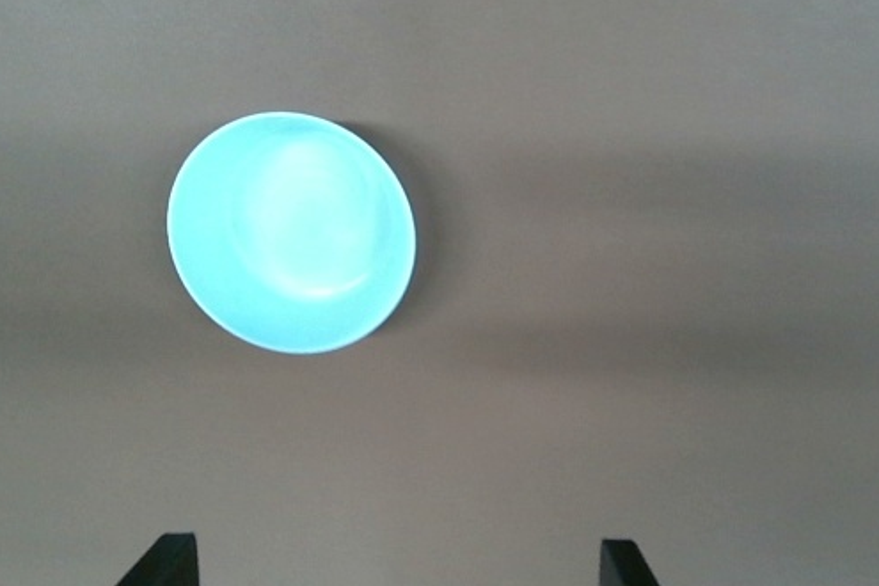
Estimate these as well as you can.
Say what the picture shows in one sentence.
The picture shows an empty light blue bowl on a plain grayish-brown surface, with two dark gripper tips at the bottom edge.
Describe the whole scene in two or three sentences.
A round, light blue bowl sits on a plain grayish-brown surface, seen from above. Soft shadows fall across the surface, and the dark tips of a gripper show at the bottom edge. Nothing else is on the surface in view.
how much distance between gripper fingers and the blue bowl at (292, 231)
242mm
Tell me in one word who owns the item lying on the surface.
Unknown
